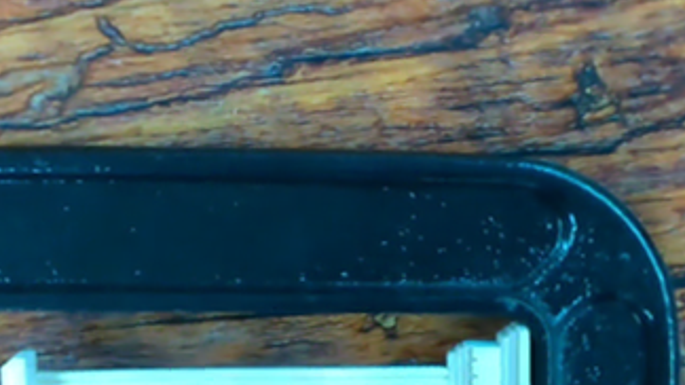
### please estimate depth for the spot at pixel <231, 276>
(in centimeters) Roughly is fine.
The camera is 27 cm from the spot at pixel <231, 276>.

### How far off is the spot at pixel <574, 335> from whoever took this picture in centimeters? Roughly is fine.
It's 26 cm away.

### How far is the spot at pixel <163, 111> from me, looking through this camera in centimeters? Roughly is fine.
28 cm or so.

